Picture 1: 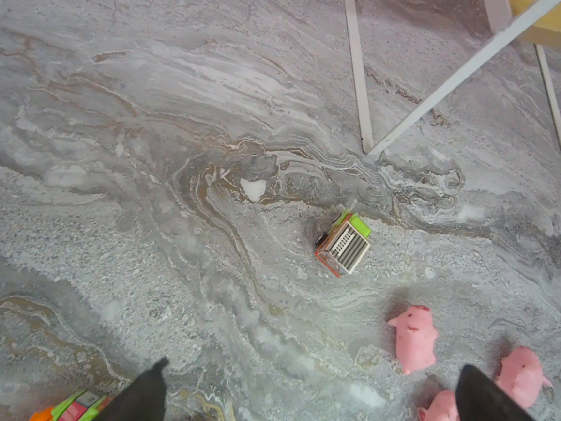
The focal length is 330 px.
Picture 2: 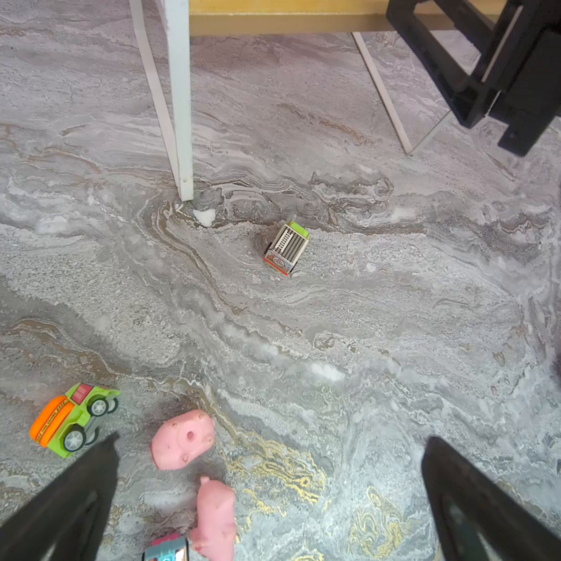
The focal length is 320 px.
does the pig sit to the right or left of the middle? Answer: left
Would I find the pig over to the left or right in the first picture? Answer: right
